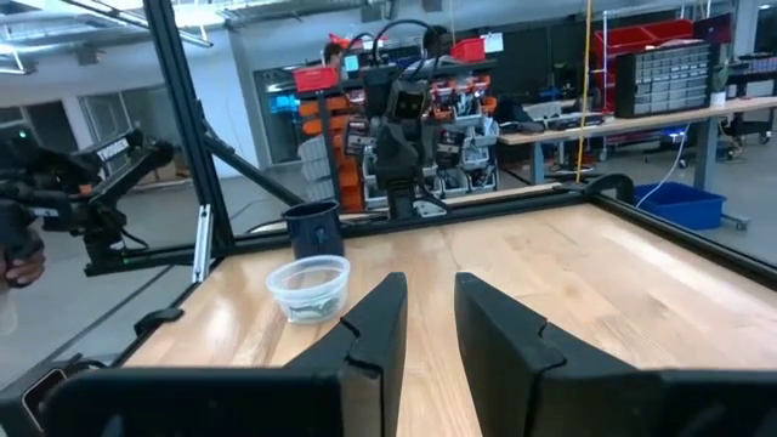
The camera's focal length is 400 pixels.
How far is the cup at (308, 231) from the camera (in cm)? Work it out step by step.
Physical size ≈ 8.2 cm
Edge pixels: (289, 234), (338, 227)
Apparent size = sqrt((338 - 289)^2 + (234 - 227)^2) = 49 px
Depth = focal length * physical size / apparent size = 400 * 8.2 / 49 = 66.9 cm
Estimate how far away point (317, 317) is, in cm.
47.7
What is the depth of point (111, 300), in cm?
287.1
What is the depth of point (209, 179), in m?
0.728
